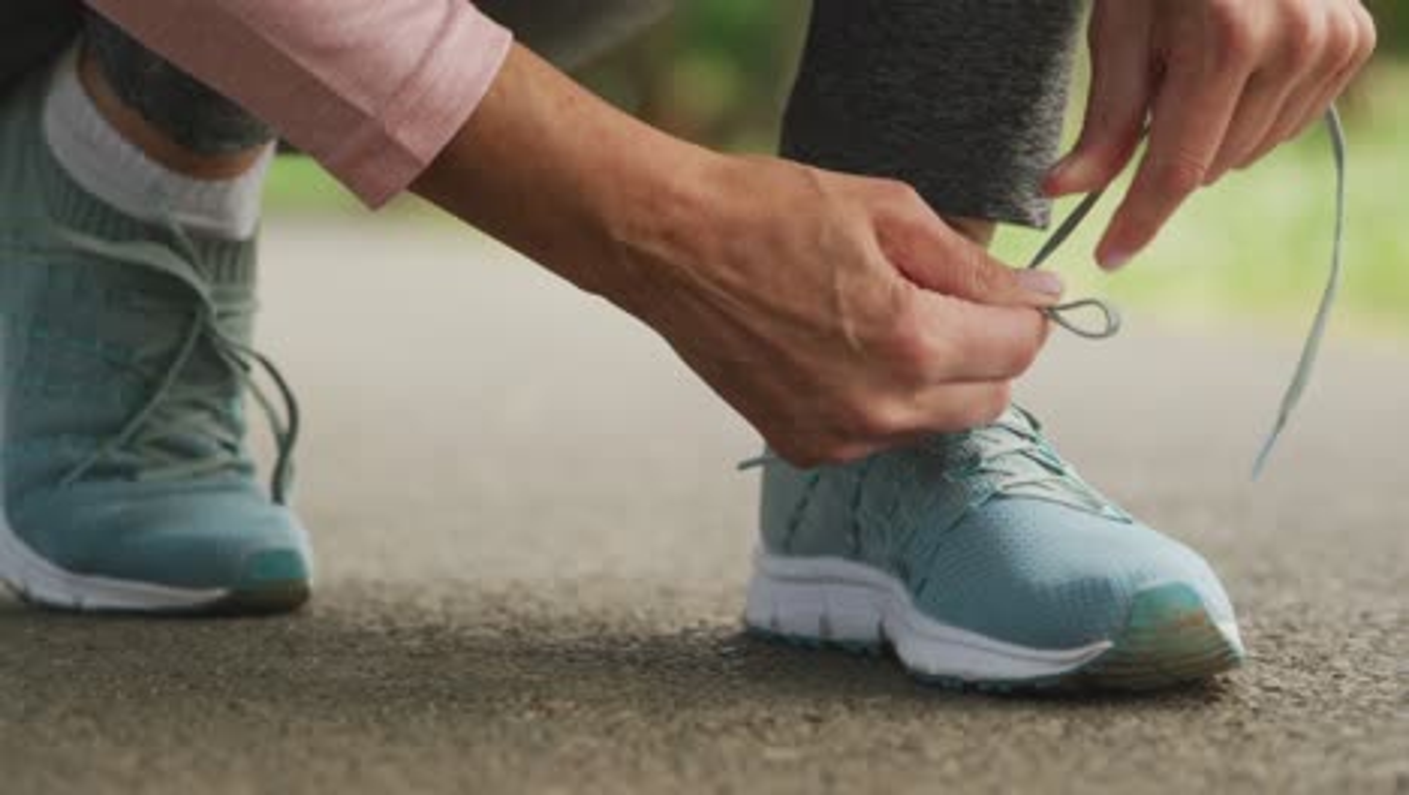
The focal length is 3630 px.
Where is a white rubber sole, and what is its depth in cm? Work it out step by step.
Position in the image: (979, 657)
Edges: (751, 603), (1238, 657)
Size in pixels = sqrt((1238 - 751)**2 + (657 - 603)**2) = 490 px
Actual size ~ 19.9 cm
Depth = focal length * actual size / size in pixels = 3630 * 19.9 / 490 = 147.4 cm
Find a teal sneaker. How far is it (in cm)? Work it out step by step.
Position in the image: (982, 567)
Edges: (766, 525), (1235, 621)
Size in pixels = sqrt((1235 - 766)**2 + (621 - 525)**2) = 479 px
Actual size ~ 19.6 cm
Depth = focal length * actual size / size in pixels = 3630 * 19.6 / 479 = 148.5 cm
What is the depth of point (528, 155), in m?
1.341
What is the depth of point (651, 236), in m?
1.352
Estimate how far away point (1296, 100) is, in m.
1.458
